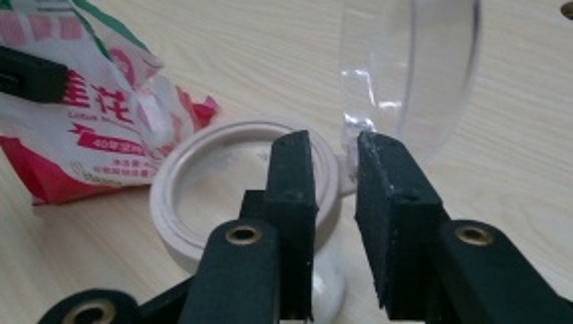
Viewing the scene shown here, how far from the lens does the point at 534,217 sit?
0.257 meters

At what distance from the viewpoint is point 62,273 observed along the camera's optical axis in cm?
27.3

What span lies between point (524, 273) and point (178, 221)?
0.445ft

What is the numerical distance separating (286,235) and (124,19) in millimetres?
497

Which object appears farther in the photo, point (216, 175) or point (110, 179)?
point (110, 179)

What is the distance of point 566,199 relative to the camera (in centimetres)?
26.2

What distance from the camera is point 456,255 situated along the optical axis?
6.6 cm

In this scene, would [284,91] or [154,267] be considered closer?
[154,267]

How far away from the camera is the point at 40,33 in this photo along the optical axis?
19.6cm

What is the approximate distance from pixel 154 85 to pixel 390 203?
0.587 feet

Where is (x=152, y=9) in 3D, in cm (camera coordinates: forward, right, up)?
(51.1, -15.9, 18.2)

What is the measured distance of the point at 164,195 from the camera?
0.181 meters

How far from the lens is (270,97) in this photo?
36.5cm

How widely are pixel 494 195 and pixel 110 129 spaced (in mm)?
233

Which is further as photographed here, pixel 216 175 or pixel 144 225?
pixel 144 225

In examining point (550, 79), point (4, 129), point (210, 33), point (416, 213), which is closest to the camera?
point (416, 213)

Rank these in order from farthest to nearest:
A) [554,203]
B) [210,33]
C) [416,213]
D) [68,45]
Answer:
[210,33] → [554,203] → [68,45] → [416,213]

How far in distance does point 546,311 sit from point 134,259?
25.6 cm

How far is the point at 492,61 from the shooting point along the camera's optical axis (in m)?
0.363

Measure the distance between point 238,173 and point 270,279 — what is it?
15.2cm

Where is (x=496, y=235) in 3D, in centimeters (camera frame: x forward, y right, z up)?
(7.0, 3.4, -1.2)

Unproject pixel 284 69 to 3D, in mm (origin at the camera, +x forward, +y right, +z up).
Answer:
(392, -2, 85)

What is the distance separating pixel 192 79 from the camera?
39.8 cm
